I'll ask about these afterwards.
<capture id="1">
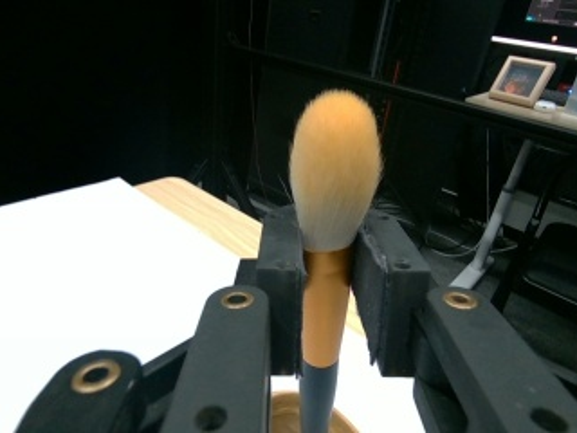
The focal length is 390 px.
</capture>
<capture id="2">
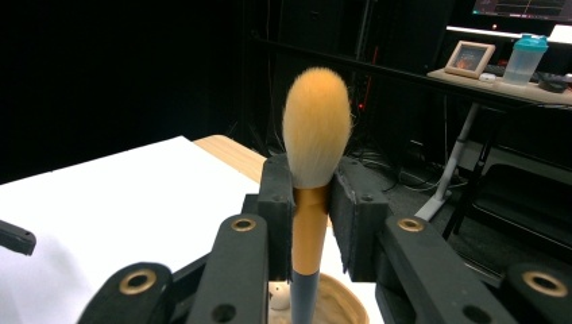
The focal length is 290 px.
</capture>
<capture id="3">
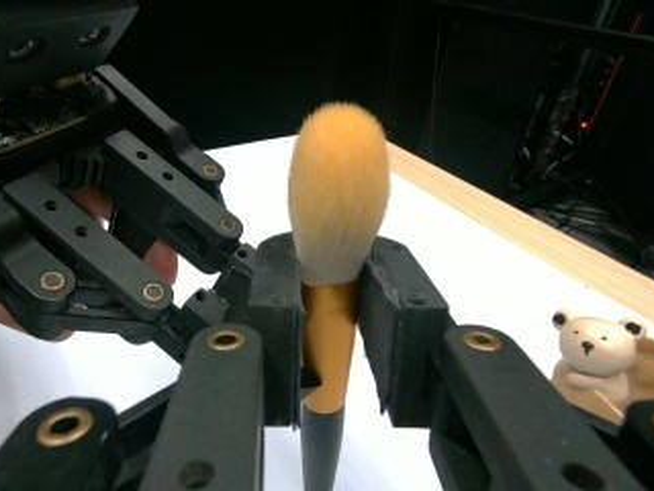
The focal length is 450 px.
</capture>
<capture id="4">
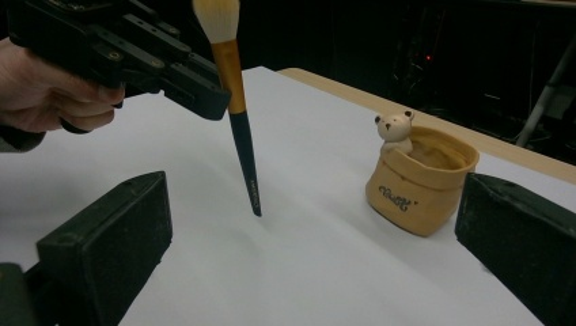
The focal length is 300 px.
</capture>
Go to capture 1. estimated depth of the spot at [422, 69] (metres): 1.77
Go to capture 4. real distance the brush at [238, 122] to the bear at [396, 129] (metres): 0.13
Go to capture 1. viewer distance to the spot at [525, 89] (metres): 1.01
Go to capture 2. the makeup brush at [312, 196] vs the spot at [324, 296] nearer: makeup brush at [312, 196]
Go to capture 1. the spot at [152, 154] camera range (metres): 1.51
